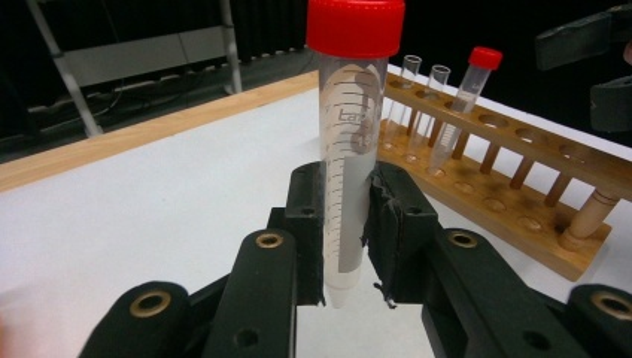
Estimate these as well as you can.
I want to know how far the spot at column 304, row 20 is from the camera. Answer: 2423mm
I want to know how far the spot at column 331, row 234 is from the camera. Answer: 96mm
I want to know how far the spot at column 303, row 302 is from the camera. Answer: 81mm
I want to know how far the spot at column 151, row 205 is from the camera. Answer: 297mm
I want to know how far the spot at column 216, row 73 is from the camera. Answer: 2155mm
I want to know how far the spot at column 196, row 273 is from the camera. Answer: 240mm
